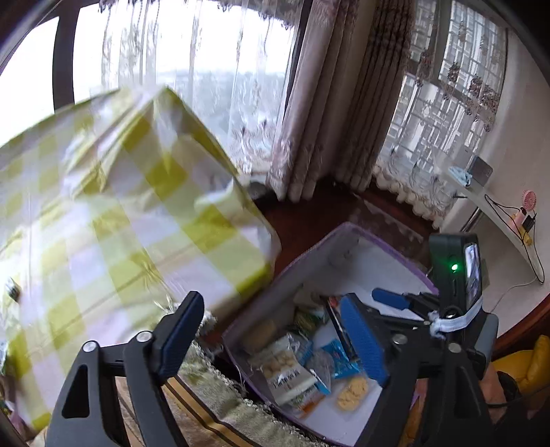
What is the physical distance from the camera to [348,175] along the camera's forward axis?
4.931 feet

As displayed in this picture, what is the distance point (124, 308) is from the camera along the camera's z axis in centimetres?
17.4

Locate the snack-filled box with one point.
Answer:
[309, 261]

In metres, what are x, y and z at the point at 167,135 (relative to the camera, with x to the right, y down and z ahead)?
(-0.151, -0.149, 0.258)

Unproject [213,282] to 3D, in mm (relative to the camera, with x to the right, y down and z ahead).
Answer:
(-62, 49, 220)

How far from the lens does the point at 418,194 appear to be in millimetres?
1311

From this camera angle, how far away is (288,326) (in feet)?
1.036

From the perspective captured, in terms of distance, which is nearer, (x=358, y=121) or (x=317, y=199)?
(x=358, y=121)

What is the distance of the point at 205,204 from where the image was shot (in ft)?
0.908

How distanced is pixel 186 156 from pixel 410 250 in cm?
166.5

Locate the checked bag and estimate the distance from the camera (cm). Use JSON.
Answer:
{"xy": [113, 213], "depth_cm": 25.3}

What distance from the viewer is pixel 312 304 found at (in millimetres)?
362

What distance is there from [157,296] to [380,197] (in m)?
1.794

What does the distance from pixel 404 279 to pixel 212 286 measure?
0.348 metres

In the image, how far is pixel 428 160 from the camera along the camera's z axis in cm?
116.9

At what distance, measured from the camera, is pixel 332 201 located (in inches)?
62.42

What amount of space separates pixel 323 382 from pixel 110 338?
0.284 metres

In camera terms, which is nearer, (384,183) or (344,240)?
(344,240)
